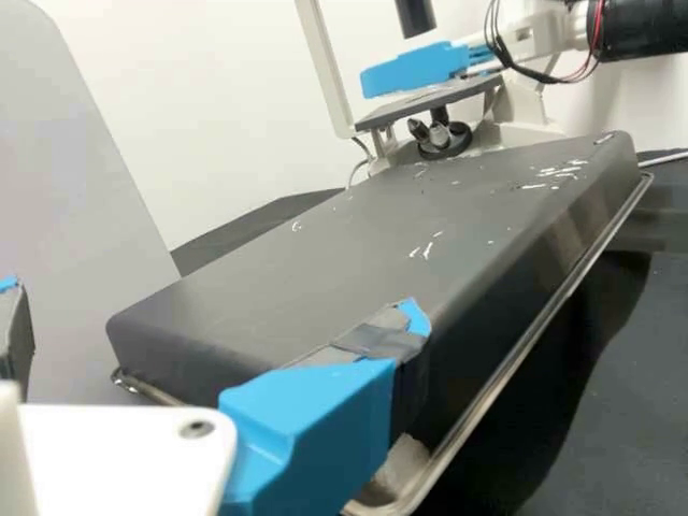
Is the surface at [31, 20] more in the foreground than the surface at [165, 342]?
=> No
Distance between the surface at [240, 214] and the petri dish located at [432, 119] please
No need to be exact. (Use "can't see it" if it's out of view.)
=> can't see it
Measure the surface at [577, 225] to the surface at [41, 212], straight line. No need to be exact.
=> About 35 centimeters apart.
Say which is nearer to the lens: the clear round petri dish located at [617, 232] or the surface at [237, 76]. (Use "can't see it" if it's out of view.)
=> can't see it
